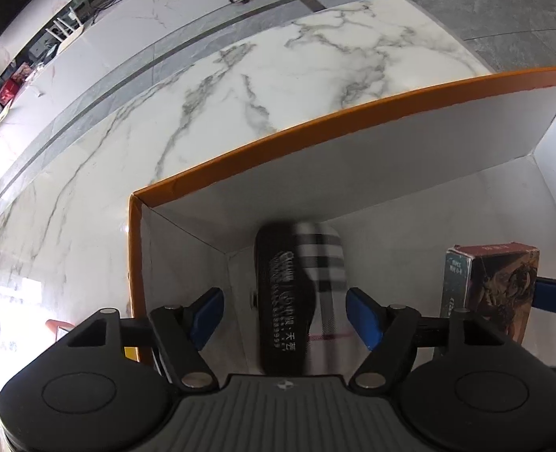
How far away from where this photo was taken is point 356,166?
165mm

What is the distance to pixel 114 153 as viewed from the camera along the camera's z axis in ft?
1.113

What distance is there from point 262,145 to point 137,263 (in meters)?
0.081

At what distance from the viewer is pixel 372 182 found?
18.5 centimetres

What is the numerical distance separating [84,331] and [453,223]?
23.0 cm

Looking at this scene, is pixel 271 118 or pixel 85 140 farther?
pixel 85 140

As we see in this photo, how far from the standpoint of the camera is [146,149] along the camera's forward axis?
1.045 feet

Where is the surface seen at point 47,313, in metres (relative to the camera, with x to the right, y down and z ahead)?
(-0.307, 0.117, 0.289)

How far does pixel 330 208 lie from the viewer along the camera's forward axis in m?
0.206

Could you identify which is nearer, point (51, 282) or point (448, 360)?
point (448, 360)

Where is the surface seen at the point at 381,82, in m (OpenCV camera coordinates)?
(0.104, -0.145, 0.259)

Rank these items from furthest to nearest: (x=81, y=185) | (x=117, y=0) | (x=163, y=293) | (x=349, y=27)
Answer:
(x=117, y=0), (x=81, y=185), (x=349, y=27), (x=163, y=293)

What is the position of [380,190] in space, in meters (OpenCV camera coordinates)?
(0.072, -0.025, 0.197)

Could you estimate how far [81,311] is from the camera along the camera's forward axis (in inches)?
10.65

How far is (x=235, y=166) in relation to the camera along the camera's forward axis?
14.1 cm

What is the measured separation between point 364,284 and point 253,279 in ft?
0.267

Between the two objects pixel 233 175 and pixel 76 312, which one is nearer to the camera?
pixel 233 175

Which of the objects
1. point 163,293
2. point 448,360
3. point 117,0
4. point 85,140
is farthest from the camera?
point 117,0

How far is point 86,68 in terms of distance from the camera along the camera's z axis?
117.6 centimetres

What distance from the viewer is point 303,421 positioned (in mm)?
48

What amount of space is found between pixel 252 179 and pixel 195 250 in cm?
6.6

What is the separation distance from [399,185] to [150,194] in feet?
0.532

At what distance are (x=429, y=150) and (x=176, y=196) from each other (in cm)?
15.1
